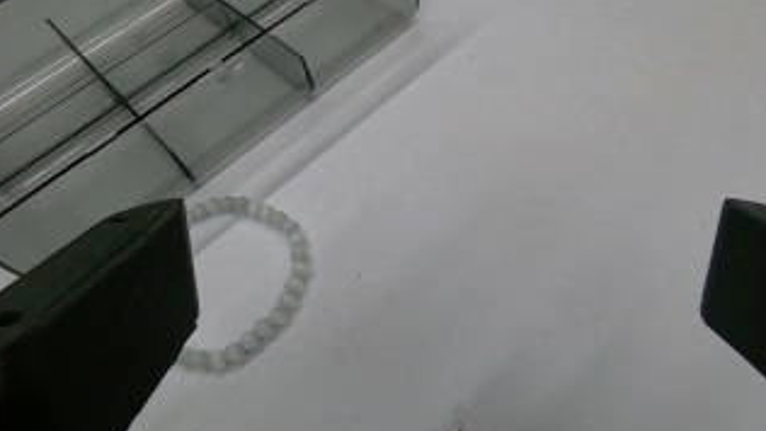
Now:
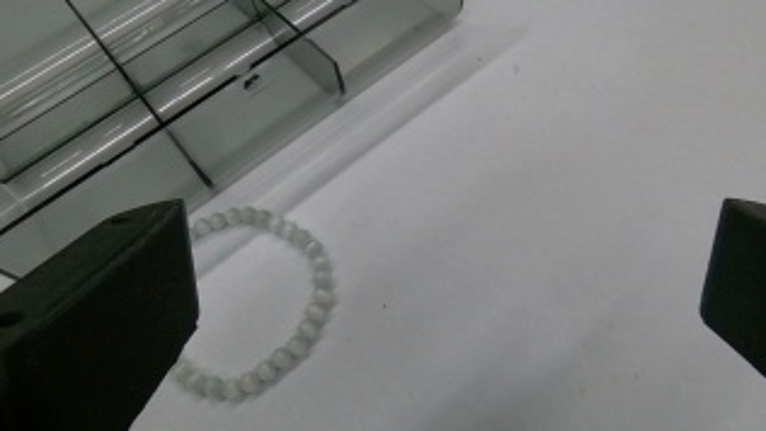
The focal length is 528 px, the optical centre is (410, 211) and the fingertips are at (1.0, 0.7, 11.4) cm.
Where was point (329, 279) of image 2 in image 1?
[306, 255]
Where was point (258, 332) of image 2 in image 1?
[241, 307]
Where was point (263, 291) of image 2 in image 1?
[244, 270]
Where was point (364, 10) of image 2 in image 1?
[325, 10]
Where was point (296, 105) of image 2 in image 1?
[269, 103]
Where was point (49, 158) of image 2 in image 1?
[34, 167]
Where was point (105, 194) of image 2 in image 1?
[88, 188]
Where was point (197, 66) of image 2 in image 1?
[173, 74]
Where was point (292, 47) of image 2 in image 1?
[257, 44]
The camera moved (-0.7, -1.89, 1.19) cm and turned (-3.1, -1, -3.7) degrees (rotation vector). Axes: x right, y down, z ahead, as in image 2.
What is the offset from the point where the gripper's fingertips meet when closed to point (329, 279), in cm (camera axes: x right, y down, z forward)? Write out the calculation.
Same point in image 1: (306, 255)
Lens distortion: small
Without the rotation = (306, 255) rotated by (3.1, 1, 3.7) degrees = (314, 220)
Shift in y = 220 - 279 = -59 px
Pixels from centre = 220 - 211 = 9 px
Depth = (focal length * move down - pixels from centre * move ahead) / shift = (528 * (-1.89) - 9 * 1.19) / (-59) = (-997.92 - 10.71) / (-59) = -1008.63 / (-59) = 17.1 cm
Right of the camera = (x - centre x) * depth / focal length = (329 - 410) * 17.1 / 528 = -2.6 cm
Down from the camera = (y - centre y) * depth / focal length = (279 - 211) * 17.1 / 528 = 2.2 cm
From the fingertips = (right, down, depth) - fingertips = (-2.6, 2.2, 17.1) - (1.0, 0.7, 11.4) = (-3.6, 1.5, 5.7) cm
Is that point where the fingertips would close? no
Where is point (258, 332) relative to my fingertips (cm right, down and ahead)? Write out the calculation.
Same point in image 1: (241, 307)
Lens distortion: small
Without the rotation = (241, 307) rotated by (3.1, 1, 3.7) degrees = (248, 267)
Shift in y = 267 - 332 = -65 px
Pixels from centre = 267 - 211 = 56 px
Depth = (focal length * move down - pixels from centre * move ahead) / shift = (528 * (-1.89) - 56 * 1.19) / (-65) = (-997.92 - 66.64) / (-65) = -1064.56 / (-65) = 16.4 cm
Right of the camera = (x - centre x) * depth / focal length = (258 - 410) * 16.4 / 528 = -4.7 cm
Down from the camera = (y - centre y) * depth / focal length = (332 - 211) * 16.4 / 528 = 3.8 cm
From the fingertips = (right, down, depth) - fingertips = (-4.7, 3.8, 16.4) - (1.0, 0.7, 11.4) = (-5.7, 3.1, 5.0) cm
Is that point where the fingertips would close? no
